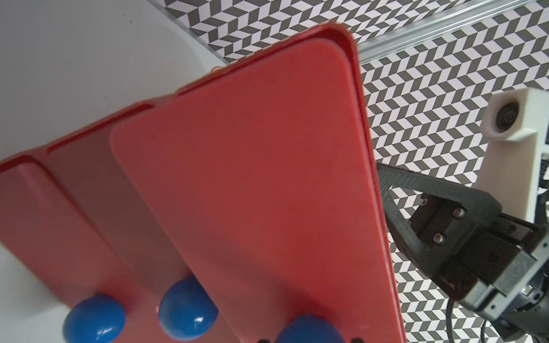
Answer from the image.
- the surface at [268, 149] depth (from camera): 3.2 in
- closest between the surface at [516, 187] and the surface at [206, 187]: The surface at [206, 187]
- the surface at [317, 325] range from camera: 3.6 in
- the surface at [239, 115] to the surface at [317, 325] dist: 3.1 in
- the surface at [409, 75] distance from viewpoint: 22.7 in
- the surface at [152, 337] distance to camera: 6.7 in
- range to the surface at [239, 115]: 3.1 in
